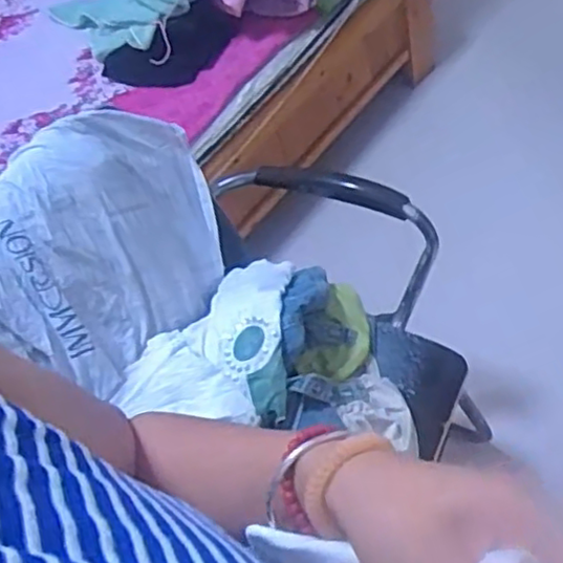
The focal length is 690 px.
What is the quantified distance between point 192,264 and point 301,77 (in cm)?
76.5

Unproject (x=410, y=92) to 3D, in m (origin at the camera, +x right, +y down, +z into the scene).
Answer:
(0.412, -0.604, 2.120)

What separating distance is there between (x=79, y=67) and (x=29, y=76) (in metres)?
0.139

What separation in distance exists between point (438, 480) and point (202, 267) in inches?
33.60

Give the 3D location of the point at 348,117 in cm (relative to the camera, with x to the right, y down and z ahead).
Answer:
(19.5, -47.5, 194.7)

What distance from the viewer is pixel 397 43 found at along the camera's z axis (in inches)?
76.93

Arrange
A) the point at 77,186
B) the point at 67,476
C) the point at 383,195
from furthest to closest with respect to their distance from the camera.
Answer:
the point at 383,195, the point at 77,186, the point at 67,476

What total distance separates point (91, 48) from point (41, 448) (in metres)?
1.630

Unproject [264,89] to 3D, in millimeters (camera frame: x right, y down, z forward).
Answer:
(-38, -453, 1602)

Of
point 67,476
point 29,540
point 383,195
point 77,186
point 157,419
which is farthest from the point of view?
point 383,195

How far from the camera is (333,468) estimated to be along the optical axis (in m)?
0.321

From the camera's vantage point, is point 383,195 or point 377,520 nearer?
point 377,520

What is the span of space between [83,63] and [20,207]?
0.960m

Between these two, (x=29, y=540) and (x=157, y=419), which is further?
(x=157, y=419)

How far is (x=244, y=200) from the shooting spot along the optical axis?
1682 mm

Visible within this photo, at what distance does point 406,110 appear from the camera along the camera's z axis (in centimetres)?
210.8

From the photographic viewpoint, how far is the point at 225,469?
400 millimetres

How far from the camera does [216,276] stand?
1155 mm

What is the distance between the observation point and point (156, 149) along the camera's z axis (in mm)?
1044

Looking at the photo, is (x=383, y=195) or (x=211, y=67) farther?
(x=211, y=67)

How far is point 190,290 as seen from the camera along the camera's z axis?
1.078 metres

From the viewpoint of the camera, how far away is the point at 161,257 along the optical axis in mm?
1036

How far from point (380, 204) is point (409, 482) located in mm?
778
